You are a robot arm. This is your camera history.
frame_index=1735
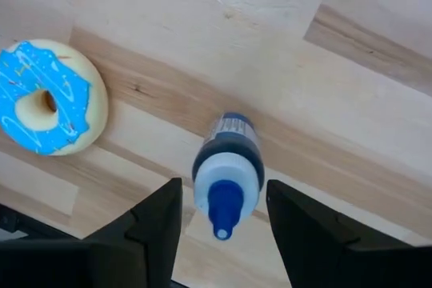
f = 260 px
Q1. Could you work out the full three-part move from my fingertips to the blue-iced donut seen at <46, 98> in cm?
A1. left: 12.4 / up: 2.1 / forward: 9.4

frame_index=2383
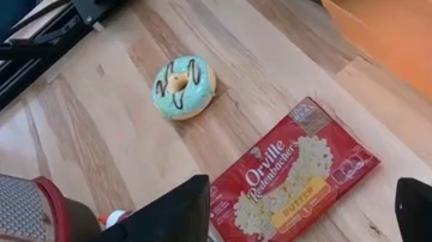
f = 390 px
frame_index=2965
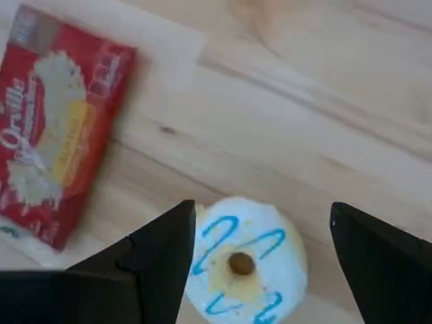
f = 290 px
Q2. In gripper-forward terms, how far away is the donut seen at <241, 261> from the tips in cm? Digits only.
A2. 5.6

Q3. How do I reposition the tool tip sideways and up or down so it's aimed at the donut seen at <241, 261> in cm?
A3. left: 0.8 / down: 6.8

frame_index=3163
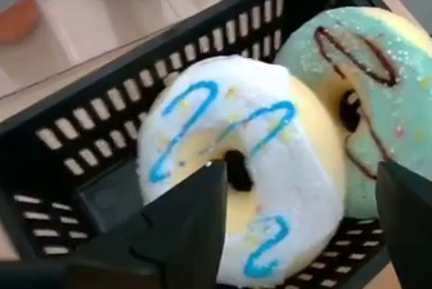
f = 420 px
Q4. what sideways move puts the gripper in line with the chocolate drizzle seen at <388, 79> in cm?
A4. right: 3.2

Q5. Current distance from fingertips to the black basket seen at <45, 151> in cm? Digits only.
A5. 10.1

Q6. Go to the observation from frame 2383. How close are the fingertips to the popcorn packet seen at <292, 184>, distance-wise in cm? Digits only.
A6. 26.5

